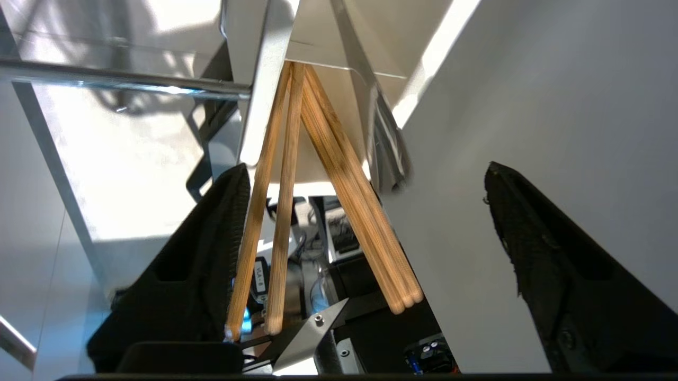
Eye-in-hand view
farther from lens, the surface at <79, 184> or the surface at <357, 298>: the surface at <79, 184>
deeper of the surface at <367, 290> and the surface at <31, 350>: the surface at <31, 350>
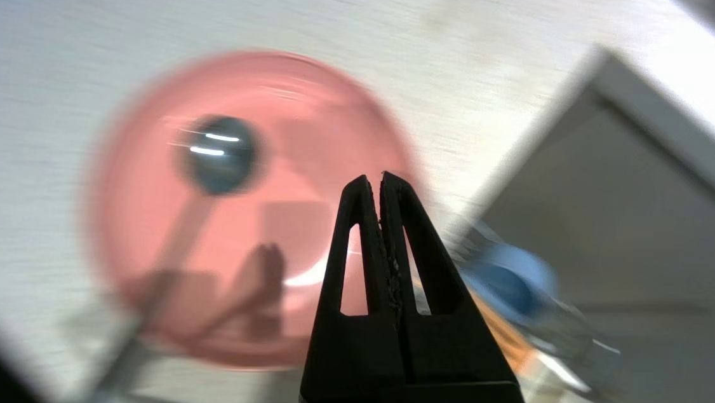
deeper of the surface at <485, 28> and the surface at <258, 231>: the surface at <485, 28>
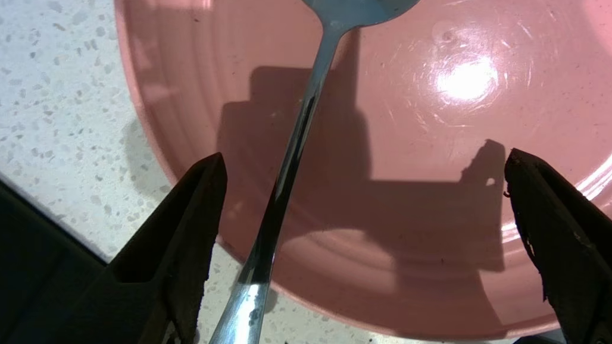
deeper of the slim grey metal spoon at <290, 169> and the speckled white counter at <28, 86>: the speckled white counter
